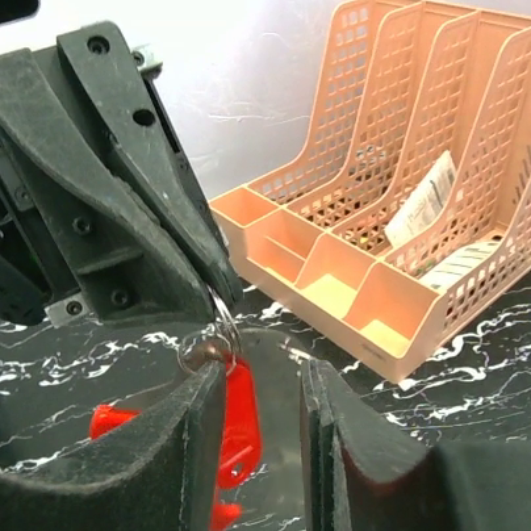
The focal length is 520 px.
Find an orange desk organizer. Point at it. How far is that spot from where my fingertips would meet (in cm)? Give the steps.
Where the fingertips would meet: at (261, 368), depth ~ 14.9 cm
Orange desk organizer: at (425, 78), depth ~ 59.1 cm
Forward = object depth - fingertip depth = 59.1 - 14.9 = 44.2 cm
Right of the fingertips ~ 16.3 cm
Down from the fingertips ~ -28.3 cm
Total distance = sqrt(forward**2 + right**2 + down**2) = sqrt(44.2**2 + 16.3**2 + (-28.3)**2) = 55.0 cm
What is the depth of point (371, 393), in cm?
53.7
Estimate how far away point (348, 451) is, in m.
0.08
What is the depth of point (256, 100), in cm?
76.3
